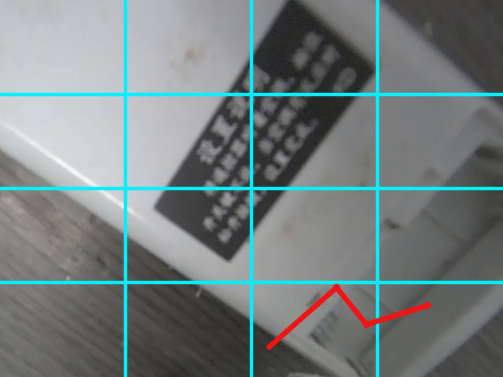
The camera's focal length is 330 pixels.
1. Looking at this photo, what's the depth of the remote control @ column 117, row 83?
approx. 5.2 cm
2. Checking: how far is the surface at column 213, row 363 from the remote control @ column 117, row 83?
approx. 7.0 cm
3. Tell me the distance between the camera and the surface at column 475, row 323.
approx. 7.8 cm
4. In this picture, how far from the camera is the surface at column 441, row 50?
approx. 8.2 cm
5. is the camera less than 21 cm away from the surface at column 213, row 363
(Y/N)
Y
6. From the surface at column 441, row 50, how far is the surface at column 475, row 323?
approx. 5.1 cm
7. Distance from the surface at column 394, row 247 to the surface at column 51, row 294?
approx. 8.4 cm
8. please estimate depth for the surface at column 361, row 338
approx. 9.0 cm
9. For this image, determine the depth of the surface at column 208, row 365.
approx. 8.6 cm
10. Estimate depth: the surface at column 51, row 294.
approx. 7.3 cm
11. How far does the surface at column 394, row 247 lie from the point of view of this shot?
approx. 8.8 cm
